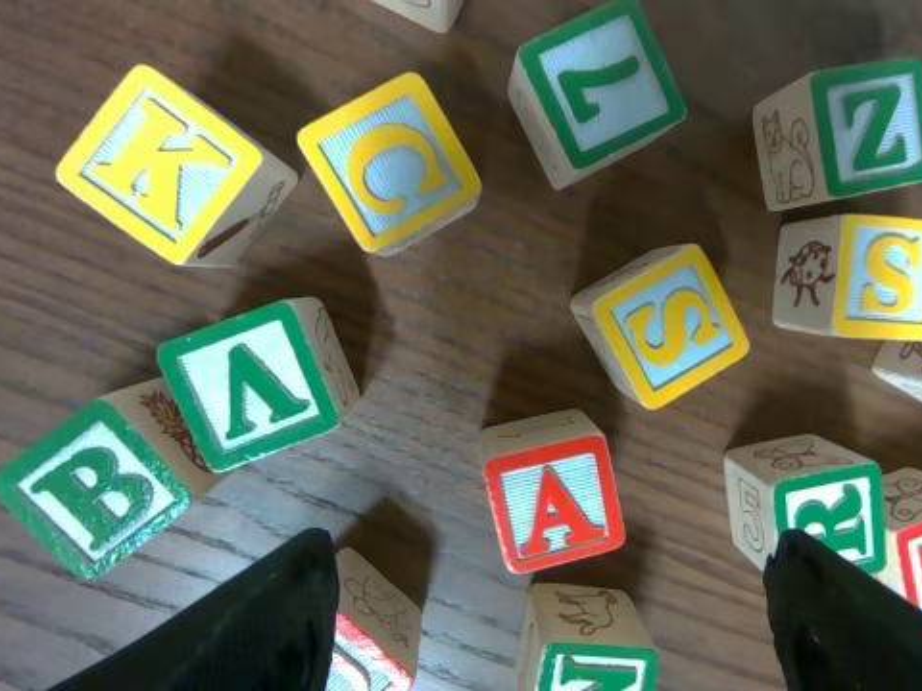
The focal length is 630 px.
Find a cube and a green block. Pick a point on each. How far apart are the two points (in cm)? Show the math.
Cube: at (162, 166), depth ≈ 12.6 cm
Green block: at (93, 492), depth ≈ 13.0 cm
Offset across the image ≈ 7.0 cm
Depth offset = 13.0 - 12.6 = 0.4 cm
Distance = √(offset across the image² + depth offset²) = √(7.0² + 0.4²) = 7.0 cm
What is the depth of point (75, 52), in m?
0.149
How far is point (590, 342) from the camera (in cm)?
17.3
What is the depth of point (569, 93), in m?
0.136
